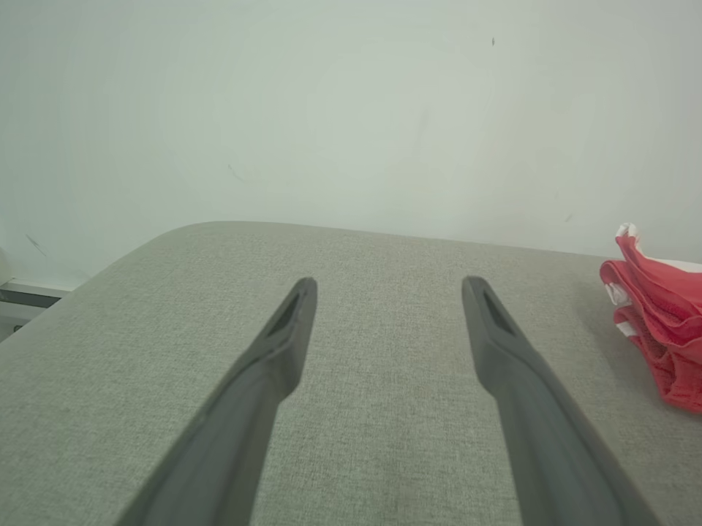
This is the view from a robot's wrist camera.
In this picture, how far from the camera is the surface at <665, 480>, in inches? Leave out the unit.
7.0
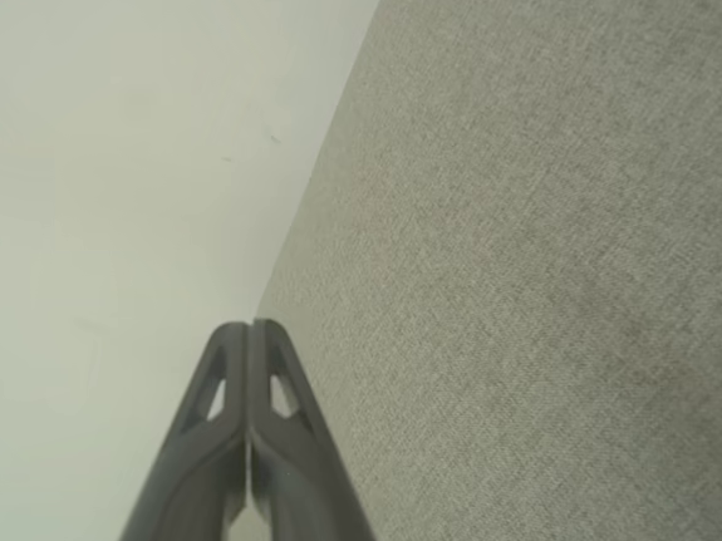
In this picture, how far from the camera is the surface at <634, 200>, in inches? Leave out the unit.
7.5
